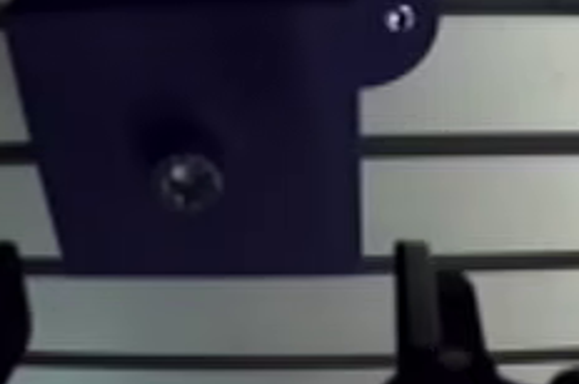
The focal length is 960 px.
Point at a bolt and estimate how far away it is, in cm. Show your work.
Position in the image: (188, 180)
Edge pixels: (155, 183), (223, 183)
Span in the image = 223 - 155 = 68 px
Real span ~ 1.5 cm
Distance from the camera = focal length * real span / span in the image = 960 * 1.5 / 68 = 21.2 cm
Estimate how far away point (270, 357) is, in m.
0.360
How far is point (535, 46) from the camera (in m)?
0.275
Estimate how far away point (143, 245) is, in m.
0.224
